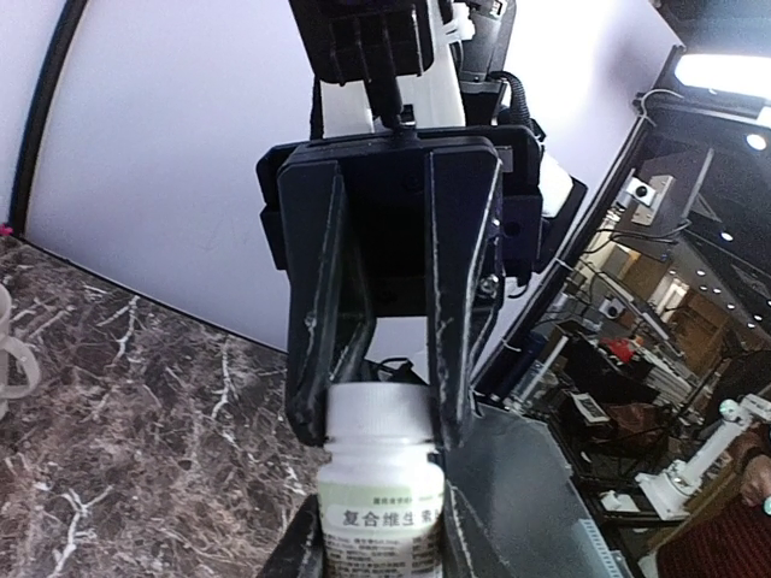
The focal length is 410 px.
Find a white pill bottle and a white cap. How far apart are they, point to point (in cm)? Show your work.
White pill bottle: at (381, 488), depth ≈ 7.6 cm
White cap: at (370, 410), depth ≈ 8.3 cm
Gap in the image plane ≈ 1.5 cm
Depth gap = 8.3 - 7.6 = 0.7 cm
Distance = √(gap in the image plane² + depth gap²) = √(1.5² + 0.7²) = 1.7 cm
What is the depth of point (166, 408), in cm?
46.3
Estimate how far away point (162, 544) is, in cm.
31.0
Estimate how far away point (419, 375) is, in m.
0.79
